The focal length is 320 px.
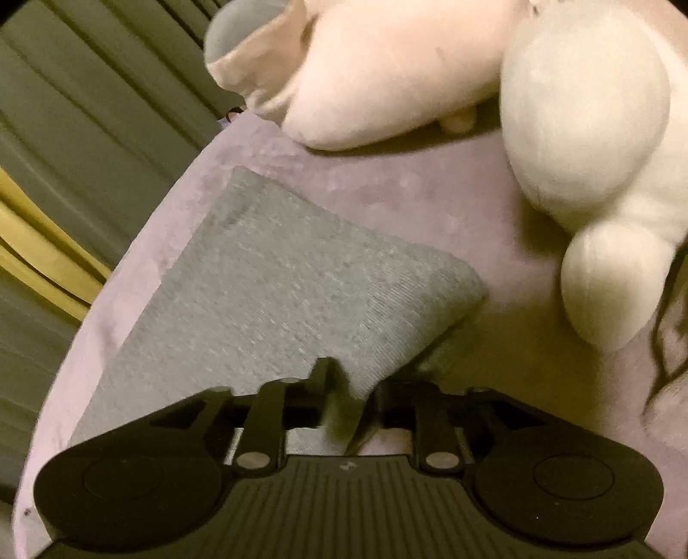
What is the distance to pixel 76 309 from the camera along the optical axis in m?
0.859

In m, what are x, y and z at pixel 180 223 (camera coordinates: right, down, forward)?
(-0.177, -0.074, 0.300)

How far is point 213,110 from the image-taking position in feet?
2.990

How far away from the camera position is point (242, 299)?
0.675 ft

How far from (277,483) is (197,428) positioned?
0.027 meters

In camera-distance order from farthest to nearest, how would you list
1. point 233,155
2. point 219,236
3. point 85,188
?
point 85,188 > point 233,155 > point 219,236

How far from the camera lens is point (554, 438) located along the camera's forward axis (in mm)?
57

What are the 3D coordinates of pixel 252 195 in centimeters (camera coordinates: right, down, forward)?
(-8.0, -8.2, 24.8)

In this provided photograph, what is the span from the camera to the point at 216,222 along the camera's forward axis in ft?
0.838

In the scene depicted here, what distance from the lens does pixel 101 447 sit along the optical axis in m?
0.050

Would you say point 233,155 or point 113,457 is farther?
point 233,155

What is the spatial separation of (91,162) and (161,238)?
2.771ft

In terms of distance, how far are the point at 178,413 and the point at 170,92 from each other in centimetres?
114.9

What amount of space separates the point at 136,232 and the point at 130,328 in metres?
0.879

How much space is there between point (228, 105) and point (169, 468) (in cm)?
118.7

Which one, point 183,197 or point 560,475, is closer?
point 560,475

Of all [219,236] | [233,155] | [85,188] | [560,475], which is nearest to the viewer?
[560,475]

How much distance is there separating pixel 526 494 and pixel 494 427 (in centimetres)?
2.3

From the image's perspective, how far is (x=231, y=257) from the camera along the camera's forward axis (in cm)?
22.8

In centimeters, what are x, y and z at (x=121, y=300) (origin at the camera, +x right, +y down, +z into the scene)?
(-26.7, 0.8, 31.0)

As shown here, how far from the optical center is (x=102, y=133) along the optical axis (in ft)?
2.356

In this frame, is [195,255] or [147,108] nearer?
[195,255]

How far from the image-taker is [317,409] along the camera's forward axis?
0.300ft
